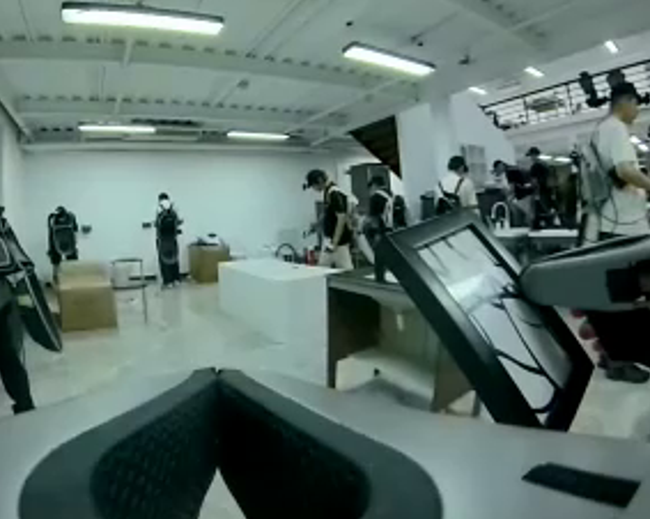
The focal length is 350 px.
Tell me how far into the scene the spot at (442, 125) sits, measured from the camera. 4.61 m
What's the range from the camera to the spot at (253, 164)? 5.00 m
Tell me how far into the scene the spot at (70, 352) sits, measured from the camera. 2.38 m
Guess how far the spot at (182, 235) is from the lens. 4.67 m
How far does the camera sit from the spot at (187, 175)? 4.57 m
